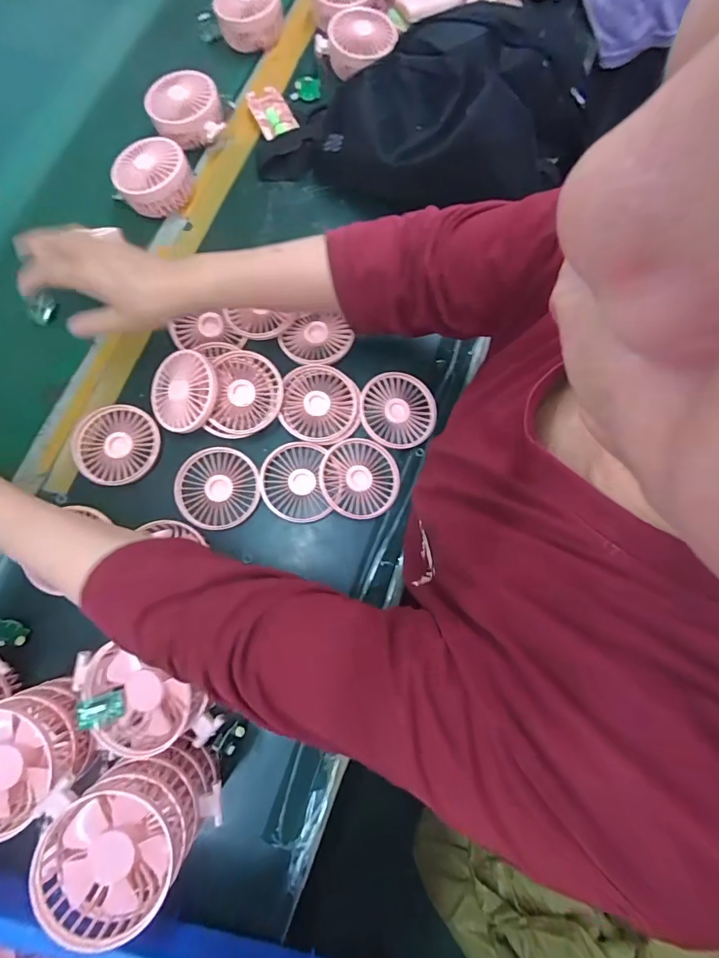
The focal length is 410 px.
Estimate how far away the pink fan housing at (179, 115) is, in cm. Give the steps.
Opposite edges: (145, 110), (224, 110)
True size ~ 10.1 cm
Size in the image = 224 - 145 = 79 px
Depth = focal length * true size / size in the image = 410 * 10.1 / 79 = 52.4 cm
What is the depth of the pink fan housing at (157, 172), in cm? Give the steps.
Opposite edges: (110, 178), (194, 178)
True size ~ 10.2 cm
Size in the image = 194 - 110 = 84 px
Depth = focal length * true size / size in the image = 410 * 10.2 / 84 = 49.8 cm
